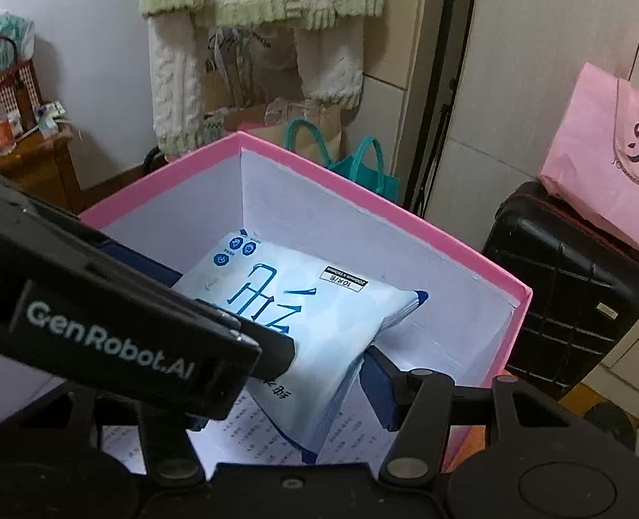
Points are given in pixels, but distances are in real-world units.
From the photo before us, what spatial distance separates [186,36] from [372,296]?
2.531ft

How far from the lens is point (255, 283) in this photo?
0.171 metres

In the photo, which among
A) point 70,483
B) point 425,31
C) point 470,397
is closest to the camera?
point 70,483

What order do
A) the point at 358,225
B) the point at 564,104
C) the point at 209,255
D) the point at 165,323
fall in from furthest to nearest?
1. the point at 564,104
2. the point at 358,225
3. the point at 209,255
4. the point at 165,323

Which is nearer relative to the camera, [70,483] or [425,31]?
[70,483]

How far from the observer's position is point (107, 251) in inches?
6.12

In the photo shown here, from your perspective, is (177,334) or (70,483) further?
(177,334)

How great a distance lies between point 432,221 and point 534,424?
3.309 feet

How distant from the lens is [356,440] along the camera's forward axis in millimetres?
222

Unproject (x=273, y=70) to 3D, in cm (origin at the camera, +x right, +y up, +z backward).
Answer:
(-14.2, 61.9, -117.2)

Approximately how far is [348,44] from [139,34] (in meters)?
0.741

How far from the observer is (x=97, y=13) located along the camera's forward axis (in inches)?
36.47

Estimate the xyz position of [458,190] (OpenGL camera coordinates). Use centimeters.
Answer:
(35.0, 17.3, -92.7)

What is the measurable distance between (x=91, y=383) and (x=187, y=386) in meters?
0.019

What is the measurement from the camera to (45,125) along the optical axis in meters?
0.783

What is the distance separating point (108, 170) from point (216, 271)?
139.7 centimetres

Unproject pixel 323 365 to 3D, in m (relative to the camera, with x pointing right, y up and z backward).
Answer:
(0.002, -0.036, -0.132)

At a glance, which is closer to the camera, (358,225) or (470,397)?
(470,397)

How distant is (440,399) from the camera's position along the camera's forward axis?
84 mm

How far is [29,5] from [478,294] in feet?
4.395

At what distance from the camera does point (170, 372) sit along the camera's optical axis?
68 mm

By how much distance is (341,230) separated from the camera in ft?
0.795

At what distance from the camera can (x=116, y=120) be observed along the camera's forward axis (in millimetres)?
1217
